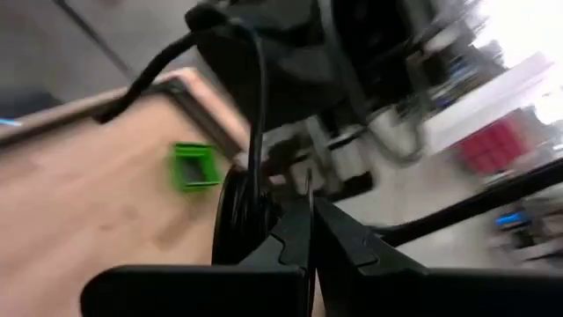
**Question:** Would you say the spot at pixel column 24, row 45 is behind the spot at pixel column 345, row 232, depth-wise, from the camera's view?
**Answer:** yes

**Question:** What's the camera depth reading for the spot at pixel column 175, row 78 in millimetres?
**Answer:** 849 millimeters

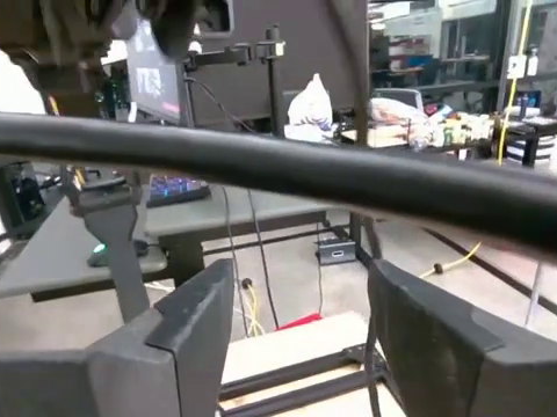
**Question:** Would you say the spot at pixel column 433, row 379 is behind the spot at pixel column 416, row 65, depth-wise, from the camera's view?
**Answer:** no

**Question:** What's the camera depth reading for the spot at pixel column 453, row 37 in millimetres?
**Answer:** 3527 millimeters

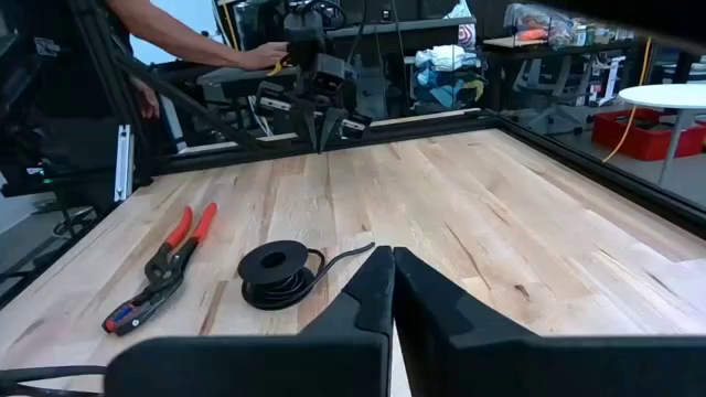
**Question:** Would you say the spot at pixel column 169, row 293 is behind the spot at pixel column 563, row 49, depth-wise, from the camera's view?
**Answer:** no

**Question:** What's the camera depth reading for the spot at pixel column 607, row 99 in millimetres?
**Answer:** 3338 millimeters

